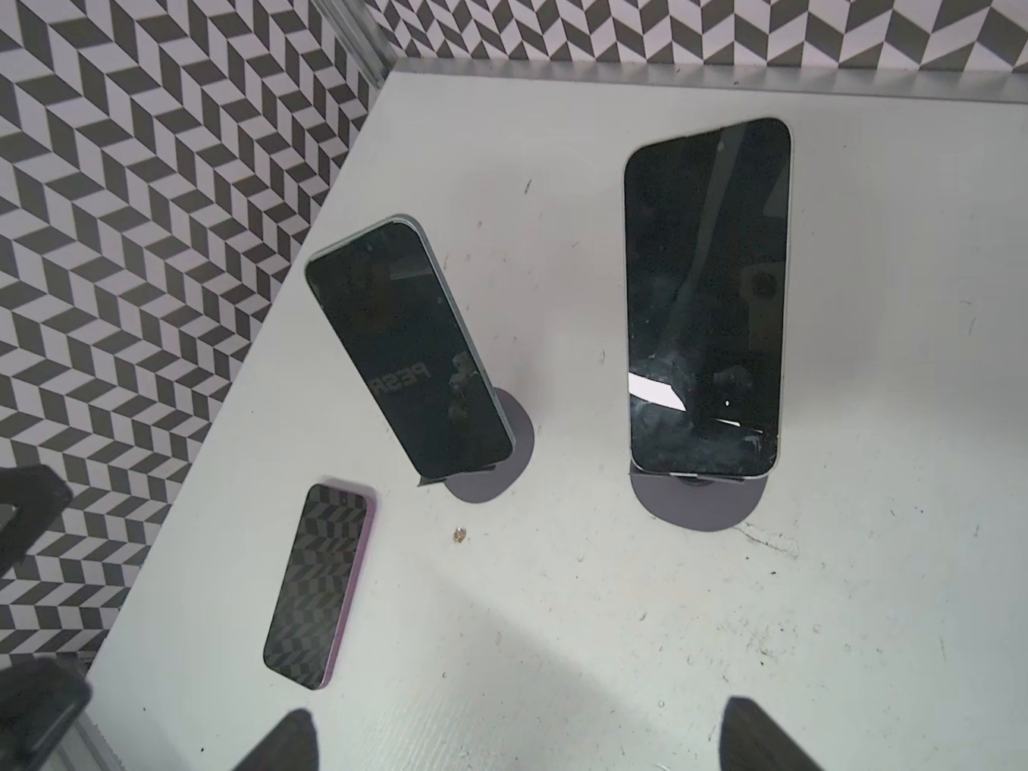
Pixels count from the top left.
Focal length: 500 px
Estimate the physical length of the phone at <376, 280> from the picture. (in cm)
14.7 centimetres

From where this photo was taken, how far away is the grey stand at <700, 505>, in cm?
31.9 centimetres

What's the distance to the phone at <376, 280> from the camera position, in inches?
10.6 inches

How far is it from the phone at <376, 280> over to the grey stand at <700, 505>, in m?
0.229 metres

